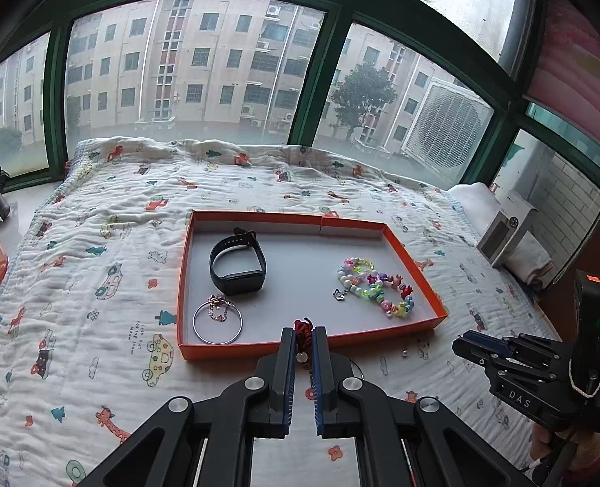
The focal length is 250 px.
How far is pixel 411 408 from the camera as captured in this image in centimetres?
6.2

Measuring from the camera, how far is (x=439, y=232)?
1.638 feet

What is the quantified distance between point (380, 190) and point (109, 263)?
0.556 m

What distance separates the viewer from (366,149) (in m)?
0.612

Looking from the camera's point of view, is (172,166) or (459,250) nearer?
(172,166)

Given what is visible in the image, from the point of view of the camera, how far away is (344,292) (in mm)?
296

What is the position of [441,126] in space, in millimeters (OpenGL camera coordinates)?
(410, 358, -599)

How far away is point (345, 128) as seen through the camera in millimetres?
559

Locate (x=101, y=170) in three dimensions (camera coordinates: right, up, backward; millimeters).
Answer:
(-396, 159, -371)

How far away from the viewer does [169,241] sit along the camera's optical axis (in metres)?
0.294

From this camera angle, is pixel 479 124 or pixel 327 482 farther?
pixel 479 124

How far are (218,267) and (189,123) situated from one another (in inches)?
14.80

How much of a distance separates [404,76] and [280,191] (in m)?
0.444

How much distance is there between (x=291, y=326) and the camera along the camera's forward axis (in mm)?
244

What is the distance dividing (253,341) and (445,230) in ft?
1.674

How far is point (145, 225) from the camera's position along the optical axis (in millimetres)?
306

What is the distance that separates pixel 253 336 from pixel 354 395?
17.4cm

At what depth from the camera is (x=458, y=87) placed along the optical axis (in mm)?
513

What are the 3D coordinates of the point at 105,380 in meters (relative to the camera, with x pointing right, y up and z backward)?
(-0.173, -0.113, -0.144)

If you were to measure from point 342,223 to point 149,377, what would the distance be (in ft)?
1.062

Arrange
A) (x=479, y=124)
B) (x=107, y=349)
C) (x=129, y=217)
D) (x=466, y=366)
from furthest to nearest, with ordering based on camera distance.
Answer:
(x=479, y=124) → (x=129, y=217) → (x=466, y=366) → (x=107, y=349)

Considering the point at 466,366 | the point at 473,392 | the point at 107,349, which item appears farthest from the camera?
the point at 466,366

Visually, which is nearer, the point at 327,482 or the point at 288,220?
the point at 327,482
